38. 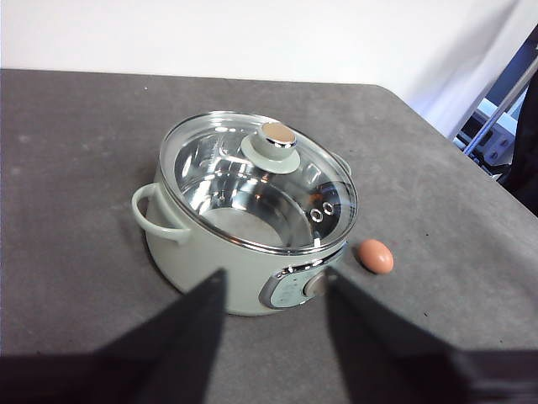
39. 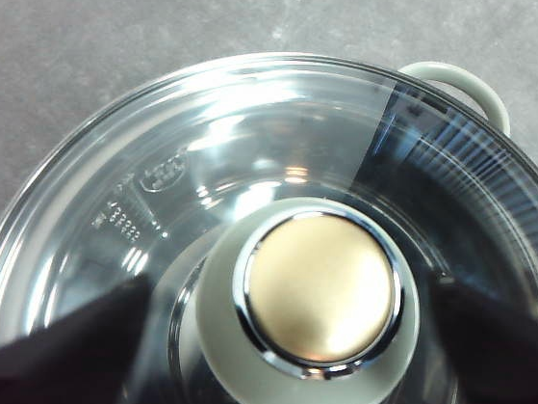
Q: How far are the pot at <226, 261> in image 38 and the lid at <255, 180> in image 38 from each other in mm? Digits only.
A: 194
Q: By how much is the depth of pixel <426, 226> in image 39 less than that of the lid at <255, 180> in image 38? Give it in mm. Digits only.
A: 306
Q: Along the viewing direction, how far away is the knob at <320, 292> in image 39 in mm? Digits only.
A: 118
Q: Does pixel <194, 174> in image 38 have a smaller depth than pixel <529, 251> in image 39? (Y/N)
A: N
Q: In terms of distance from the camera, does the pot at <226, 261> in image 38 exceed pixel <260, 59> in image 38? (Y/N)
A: N
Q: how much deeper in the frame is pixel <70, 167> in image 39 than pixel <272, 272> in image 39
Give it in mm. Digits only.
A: 68
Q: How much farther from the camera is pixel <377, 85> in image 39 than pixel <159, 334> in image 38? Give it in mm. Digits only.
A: 126
